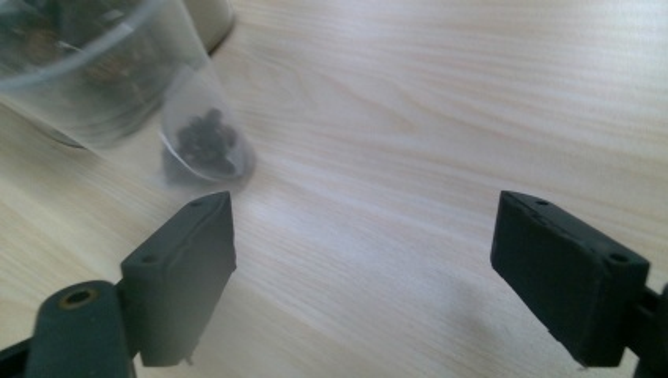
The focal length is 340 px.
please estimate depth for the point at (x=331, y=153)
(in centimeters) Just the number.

18.8

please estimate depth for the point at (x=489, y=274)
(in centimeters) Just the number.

14.2

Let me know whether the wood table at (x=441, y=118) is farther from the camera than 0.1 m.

yes

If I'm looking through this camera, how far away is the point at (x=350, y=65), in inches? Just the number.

8.3

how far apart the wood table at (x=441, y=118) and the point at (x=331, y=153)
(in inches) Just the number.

2.5

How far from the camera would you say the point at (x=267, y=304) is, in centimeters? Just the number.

15.1

